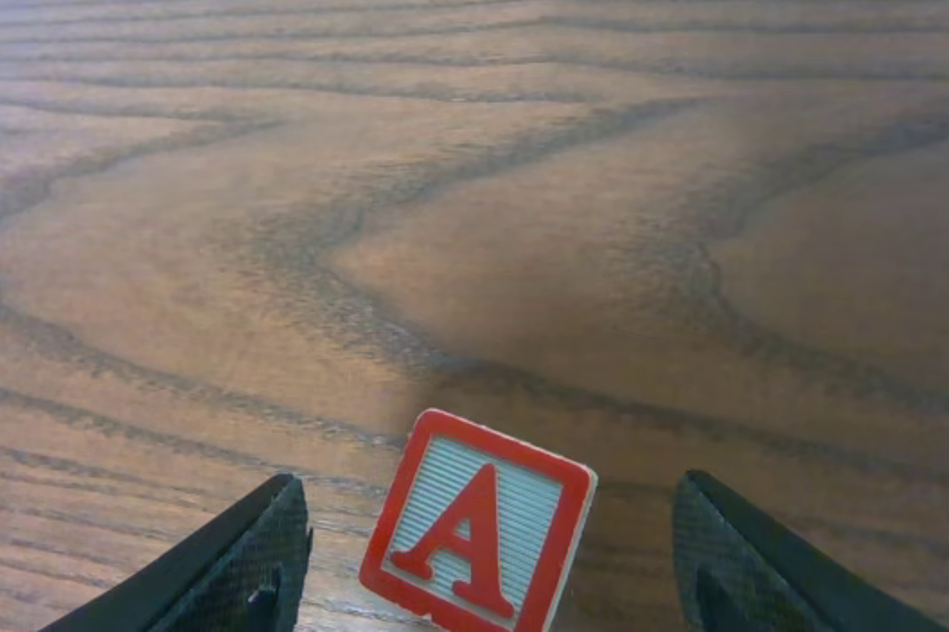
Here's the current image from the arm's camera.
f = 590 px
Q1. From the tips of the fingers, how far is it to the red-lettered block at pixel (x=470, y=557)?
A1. 1.3 cm

